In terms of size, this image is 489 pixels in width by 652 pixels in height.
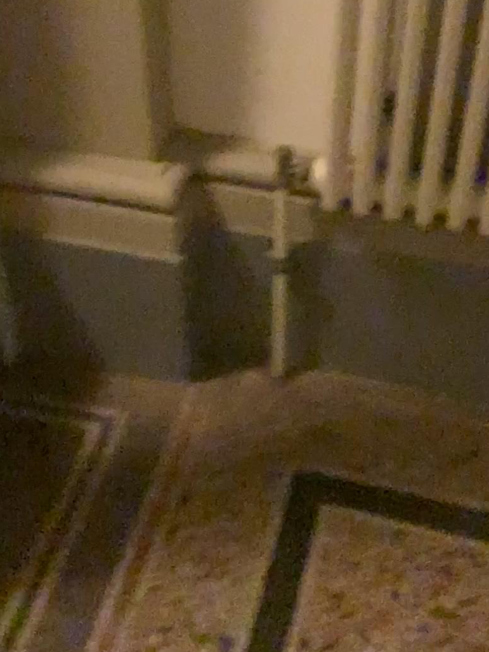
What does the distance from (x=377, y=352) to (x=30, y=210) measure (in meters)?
0.63

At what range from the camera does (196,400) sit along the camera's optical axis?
1.78 metres

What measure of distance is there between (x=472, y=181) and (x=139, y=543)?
0.73 metres

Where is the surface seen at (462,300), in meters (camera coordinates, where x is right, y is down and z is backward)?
(0.35, -0.04, -1.64)

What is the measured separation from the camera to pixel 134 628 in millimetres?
1477

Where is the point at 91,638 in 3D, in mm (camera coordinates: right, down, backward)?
(-212, 432, -1467)

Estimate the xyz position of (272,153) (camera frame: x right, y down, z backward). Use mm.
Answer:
(43, -269, -1575)

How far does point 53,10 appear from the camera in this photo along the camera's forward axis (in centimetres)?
140

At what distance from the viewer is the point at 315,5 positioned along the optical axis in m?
1.40

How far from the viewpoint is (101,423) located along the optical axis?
175 centimetres

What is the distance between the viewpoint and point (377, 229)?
1.57 meters

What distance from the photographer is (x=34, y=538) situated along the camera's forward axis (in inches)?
62.4

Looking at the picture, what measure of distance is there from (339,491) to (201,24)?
0.76 m

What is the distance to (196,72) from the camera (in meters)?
1.53

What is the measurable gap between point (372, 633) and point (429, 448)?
351mm

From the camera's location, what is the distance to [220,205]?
5.38 feet
